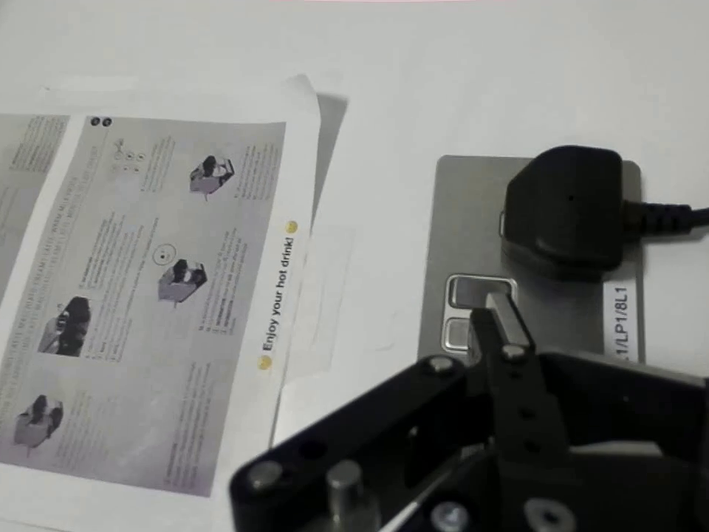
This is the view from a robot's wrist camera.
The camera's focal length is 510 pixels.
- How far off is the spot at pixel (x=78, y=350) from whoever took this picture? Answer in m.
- Around 0.243 m.
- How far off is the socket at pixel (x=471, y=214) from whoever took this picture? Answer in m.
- Around 0.222 m.
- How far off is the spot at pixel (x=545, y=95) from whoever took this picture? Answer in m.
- Around 0.233 m.
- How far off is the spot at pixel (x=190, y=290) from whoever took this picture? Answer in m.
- Around 0.241 m.
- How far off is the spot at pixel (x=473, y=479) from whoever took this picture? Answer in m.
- Around 0.079 m.
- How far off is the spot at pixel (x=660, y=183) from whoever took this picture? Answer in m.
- Around 0.208 m.
